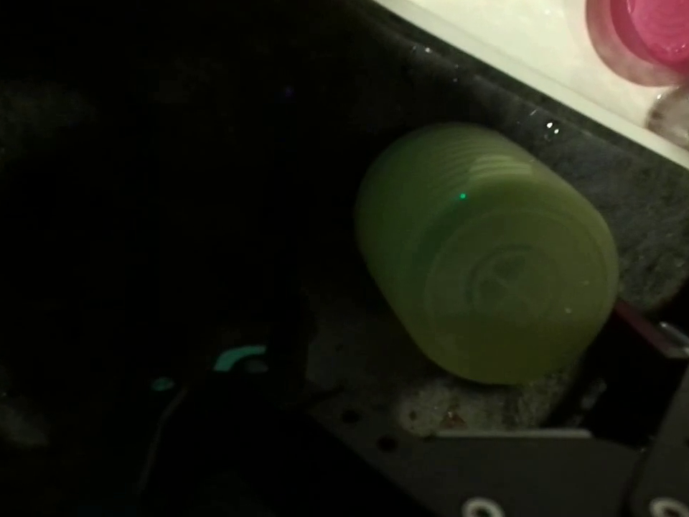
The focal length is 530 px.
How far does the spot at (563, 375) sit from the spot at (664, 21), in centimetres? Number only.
30.3
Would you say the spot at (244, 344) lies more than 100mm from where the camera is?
yes
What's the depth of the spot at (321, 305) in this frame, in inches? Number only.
8.8
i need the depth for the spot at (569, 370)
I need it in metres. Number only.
0.233
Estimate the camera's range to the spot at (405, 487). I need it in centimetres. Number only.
7.2
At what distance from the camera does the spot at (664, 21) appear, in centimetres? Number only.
38.4
